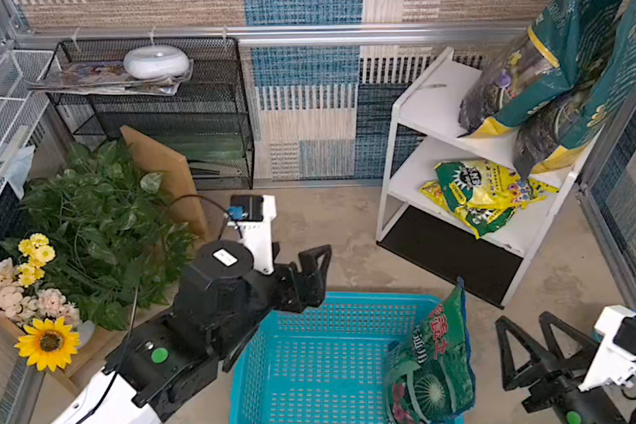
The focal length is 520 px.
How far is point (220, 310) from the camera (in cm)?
50.4
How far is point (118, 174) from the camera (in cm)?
87.7
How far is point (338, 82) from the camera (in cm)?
107.1
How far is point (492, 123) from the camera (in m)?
0.748
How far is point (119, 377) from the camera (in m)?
0.472
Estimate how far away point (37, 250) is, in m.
0.712
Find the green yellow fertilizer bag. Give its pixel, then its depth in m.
(484, 196), 0.898 m
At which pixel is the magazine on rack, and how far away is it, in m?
(106, 76), 0.912 m
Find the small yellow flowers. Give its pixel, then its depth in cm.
(37, 249), 71.3 cm
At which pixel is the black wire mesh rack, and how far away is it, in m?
(205, 120), 1.128 m
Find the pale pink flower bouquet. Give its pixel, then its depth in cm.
(1, 287), 75.8 cm
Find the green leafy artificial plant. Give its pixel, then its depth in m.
(106, 223), 0.827 m
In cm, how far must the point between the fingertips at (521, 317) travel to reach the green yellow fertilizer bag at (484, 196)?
32.4
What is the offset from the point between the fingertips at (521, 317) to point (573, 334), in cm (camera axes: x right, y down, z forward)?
5.8, 1.9, -1.0
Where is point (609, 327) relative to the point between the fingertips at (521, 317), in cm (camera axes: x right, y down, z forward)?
5.1, -0.6, -9.8
